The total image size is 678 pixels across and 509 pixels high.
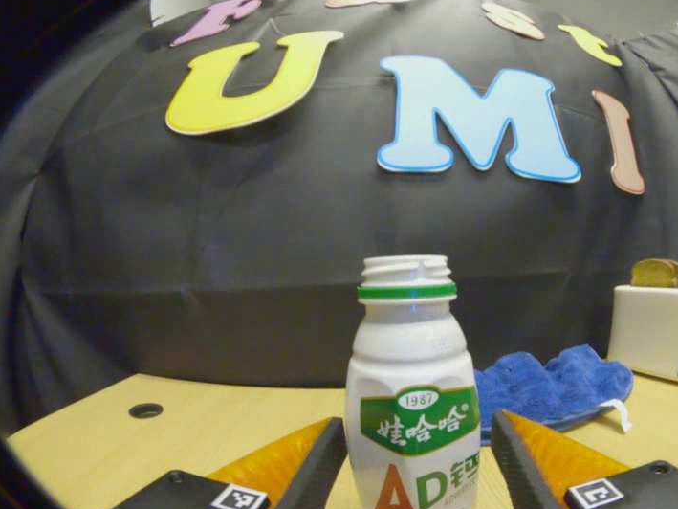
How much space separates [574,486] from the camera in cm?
4.5

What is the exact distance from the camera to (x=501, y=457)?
0.09m

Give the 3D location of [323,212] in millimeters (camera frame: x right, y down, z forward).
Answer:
(-25, -73, 469)

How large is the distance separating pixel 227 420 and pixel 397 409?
14.28 inches

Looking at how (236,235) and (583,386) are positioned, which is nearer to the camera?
(583,386)

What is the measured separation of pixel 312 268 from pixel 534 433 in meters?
0.40

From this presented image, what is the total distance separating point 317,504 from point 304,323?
38.2 cm

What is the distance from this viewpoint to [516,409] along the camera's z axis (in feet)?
0.83

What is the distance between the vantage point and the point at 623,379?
0.806 ft

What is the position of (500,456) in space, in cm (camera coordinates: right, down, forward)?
(6.9, 10.5, 9.6)

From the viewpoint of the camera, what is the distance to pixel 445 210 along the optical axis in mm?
458

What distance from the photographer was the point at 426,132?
469 millimetres

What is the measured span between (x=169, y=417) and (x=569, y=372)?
56.7cm

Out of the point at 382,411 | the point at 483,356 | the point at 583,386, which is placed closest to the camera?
the point at 382,411

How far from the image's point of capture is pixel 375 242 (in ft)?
1.51

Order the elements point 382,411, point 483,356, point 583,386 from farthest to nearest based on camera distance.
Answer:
1. point 483,356
2. point 583,386
3. point 382,411

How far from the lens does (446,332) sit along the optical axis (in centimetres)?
10.4

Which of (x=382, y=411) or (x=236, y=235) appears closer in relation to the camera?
(x=382, y=411)

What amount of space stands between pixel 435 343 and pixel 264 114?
20.83 inches

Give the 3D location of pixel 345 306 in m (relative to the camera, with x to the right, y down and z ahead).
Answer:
(0.009, 0.089, 0.456)

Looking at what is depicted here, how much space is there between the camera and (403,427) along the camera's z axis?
91 millimetres

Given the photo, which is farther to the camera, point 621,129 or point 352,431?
point 621,129

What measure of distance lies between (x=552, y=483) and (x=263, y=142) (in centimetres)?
56.6
